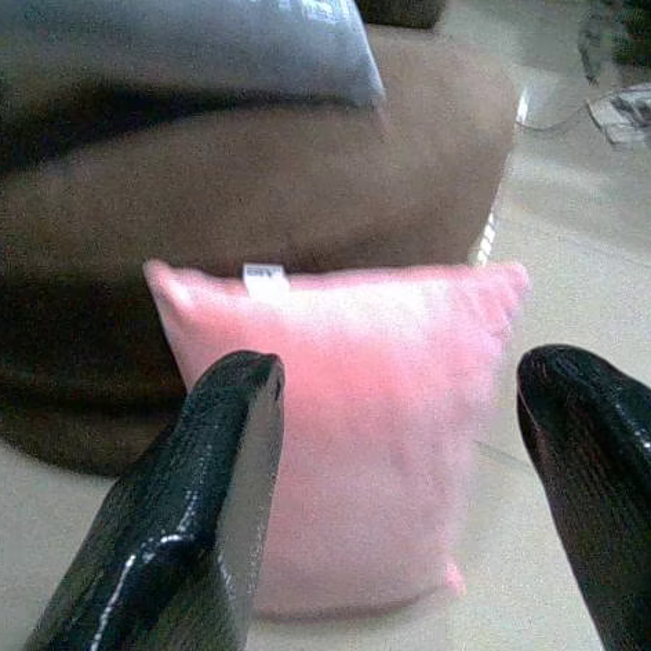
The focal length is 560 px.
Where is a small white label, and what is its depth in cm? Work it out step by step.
Location: (266, 282)
Endpoints: (244, 282), (288, 282)
Size in pixels = 288 − 244 = 44 px
Physical size ≈ 3.2 cm
Depth = focal length × physical size / size in pixels = 560 × 3.2 / 44 = 40.7 cm
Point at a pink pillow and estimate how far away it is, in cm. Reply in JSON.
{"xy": [392, 353], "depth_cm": 40.8}
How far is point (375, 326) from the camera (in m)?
0.408
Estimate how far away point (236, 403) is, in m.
0.075
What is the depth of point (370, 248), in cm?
51.9
